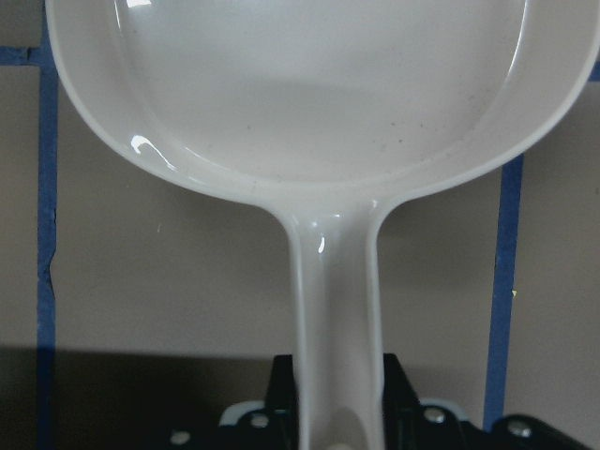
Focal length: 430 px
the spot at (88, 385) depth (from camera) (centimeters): 23.2
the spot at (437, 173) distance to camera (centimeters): 18.2
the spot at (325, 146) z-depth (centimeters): 20.3
